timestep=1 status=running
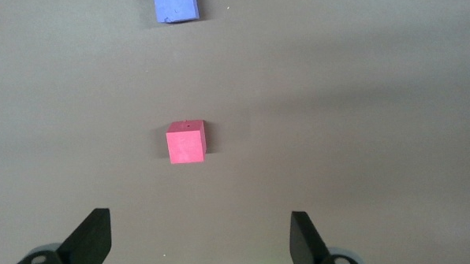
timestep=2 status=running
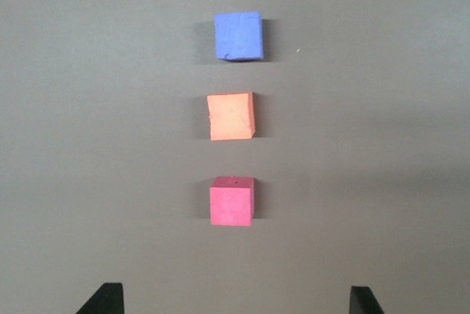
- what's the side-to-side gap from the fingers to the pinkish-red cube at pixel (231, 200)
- Left by 35 mm
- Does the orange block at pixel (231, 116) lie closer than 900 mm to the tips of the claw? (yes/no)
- Yes
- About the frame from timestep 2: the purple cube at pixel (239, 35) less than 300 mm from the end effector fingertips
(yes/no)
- No
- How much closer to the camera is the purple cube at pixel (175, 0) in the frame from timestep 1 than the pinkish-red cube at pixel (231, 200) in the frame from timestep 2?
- 100 mm
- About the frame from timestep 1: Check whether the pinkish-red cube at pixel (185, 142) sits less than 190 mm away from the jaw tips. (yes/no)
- No
